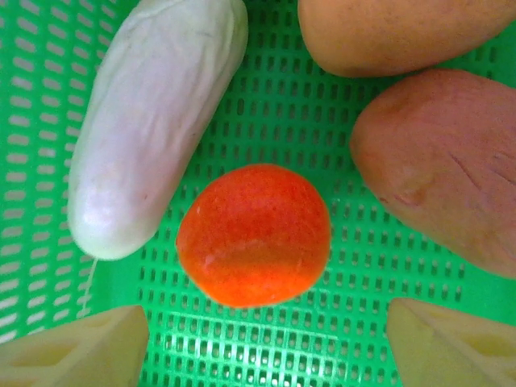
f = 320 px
Is the red tomato near (253, 239) wider than 20 millimeters across?
yes

I'm trying to figure out the layout here. Is the potato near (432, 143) on the left or the right of the red tomato near (253, 239) in the photo?
right

As seen in the frame, should the red tomato near (253, 239) be carried up or down to reach the potato?
up

